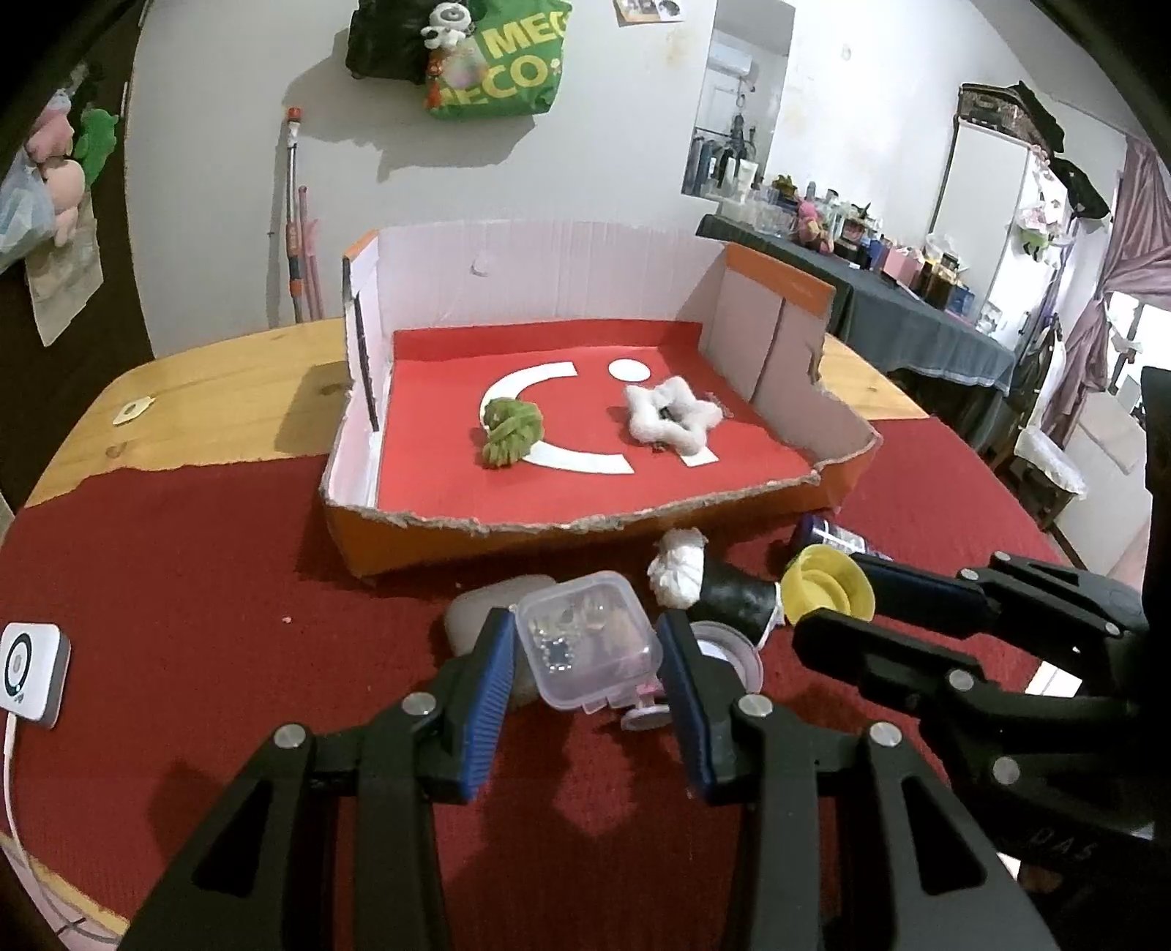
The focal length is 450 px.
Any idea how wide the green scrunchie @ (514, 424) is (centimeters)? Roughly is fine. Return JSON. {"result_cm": 3}
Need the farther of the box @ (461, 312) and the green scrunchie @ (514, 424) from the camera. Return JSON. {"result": "box"}
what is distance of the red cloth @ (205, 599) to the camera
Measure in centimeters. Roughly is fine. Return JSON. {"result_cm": 15}
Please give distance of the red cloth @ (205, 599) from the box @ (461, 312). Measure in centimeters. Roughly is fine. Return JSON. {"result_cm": 26}
